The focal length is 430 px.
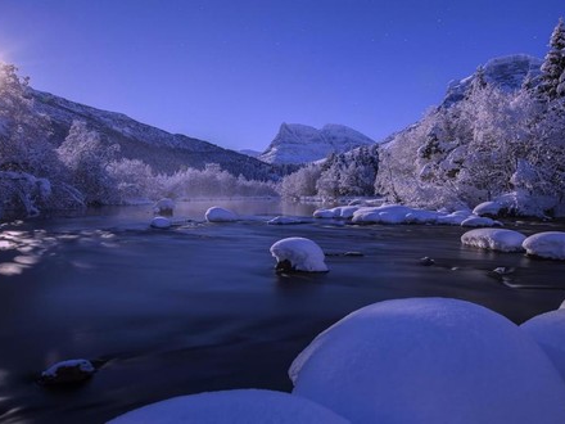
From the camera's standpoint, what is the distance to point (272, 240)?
14.7 metres

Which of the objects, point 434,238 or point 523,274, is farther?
point 434,238

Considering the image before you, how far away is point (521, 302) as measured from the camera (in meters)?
6.34

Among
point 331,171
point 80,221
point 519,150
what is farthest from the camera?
point 331,171

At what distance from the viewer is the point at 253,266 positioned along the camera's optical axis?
962cm

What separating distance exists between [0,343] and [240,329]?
2537 mm

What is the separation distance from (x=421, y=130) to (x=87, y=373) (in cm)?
4059

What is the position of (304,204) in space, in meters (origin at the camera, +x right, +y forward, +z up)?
(3.04, 57.39, 0.94)

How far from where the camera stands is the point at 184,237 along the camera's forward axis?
617 inches

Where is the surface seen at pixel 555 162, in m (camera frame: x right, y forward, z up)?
(15.67, 24.40, 2.83)

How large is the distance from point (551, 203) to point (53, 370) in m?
27.5

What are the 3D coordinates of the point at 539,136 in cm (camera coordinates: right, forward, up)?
(1472, 2430, 429)

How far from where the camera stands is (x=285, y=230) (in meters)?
18.6

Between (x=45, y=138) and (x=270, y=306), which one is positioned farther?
(x=45, y=138)

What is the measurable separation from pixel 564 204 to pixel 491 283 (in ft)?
70.1

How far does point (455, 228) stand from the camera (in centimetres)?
1886

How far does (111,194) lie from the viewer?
1642 inches

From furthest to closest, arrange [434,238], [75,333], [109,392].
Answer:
[434,238] > [75,333] > [109,392]

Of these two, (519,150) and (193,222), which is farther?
(519,150)

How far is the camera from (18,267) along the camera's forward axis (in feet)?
29.9

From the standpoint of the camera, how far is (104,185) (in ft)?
132

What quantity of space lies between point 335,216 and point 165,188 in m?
55.6

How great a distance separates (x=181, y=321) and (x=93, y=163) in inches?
1459
